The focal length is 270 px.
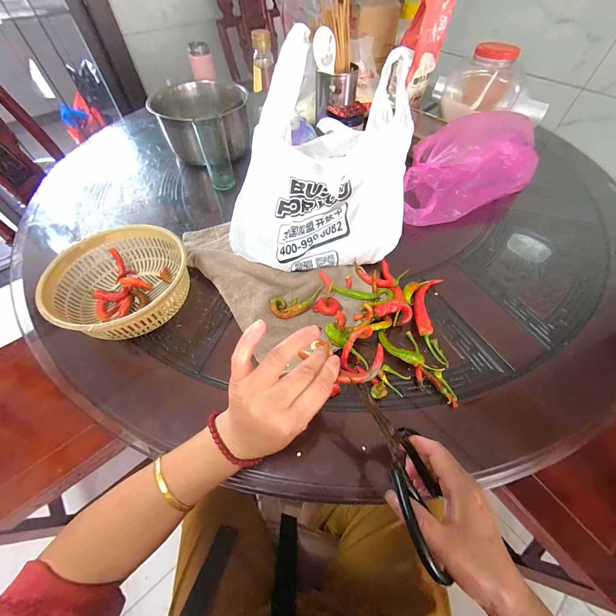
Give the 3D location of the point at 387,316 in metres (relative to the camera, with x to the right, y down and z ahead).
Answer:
(0.121, 0.013, 0.412)

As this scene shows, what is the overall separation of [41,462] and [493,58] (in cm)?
140.6

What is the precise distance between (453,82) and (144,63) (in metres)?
1.608

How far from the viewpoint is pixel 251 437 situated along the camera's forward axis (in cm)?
23.3

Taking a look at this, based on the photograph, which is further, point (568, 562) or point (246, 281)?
point (568, 562)

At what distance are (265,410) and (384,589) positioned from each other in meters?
0.393

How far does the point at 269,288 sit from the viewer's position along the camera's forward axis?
43.3cm

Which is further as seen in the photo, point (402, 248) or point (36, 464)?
point (36, 464)

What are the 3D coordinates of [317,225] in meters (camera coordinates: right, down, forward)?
(0.015, -0.132, 0.435)

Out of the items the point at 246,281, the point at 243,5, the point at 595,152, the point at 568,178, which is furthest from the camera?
the point at 243,5

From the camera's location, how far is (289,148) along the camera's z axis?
34.0 cm

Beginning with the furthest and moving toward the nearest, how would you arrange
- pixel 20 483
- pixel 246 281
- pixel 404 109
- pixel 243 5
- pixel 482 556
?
pixel 243 5 → pixel 20 483 → pixel 246 281 → pixel 404 109 → pixel 482 556

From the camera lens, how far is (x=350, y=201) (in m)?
0.437

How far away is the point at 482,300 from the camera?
0.459 meters

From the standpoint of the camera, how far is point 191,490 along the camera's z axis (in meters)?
0.242

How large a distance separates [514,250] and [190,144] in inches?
28.43

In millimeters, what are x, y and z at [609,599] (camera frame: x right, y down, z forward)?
(536, 518, 484)

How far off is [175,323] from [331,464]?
30.9cm

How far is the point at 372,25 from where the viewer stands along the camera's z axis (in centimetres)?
74.5

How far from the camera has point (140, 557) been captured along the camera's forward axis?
0.243 metres

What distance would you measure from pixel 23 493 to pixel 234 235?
725mm

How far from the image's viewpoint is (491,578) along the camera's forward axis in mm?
204

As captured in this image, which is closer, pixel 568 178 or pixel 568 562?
pixel 568 562
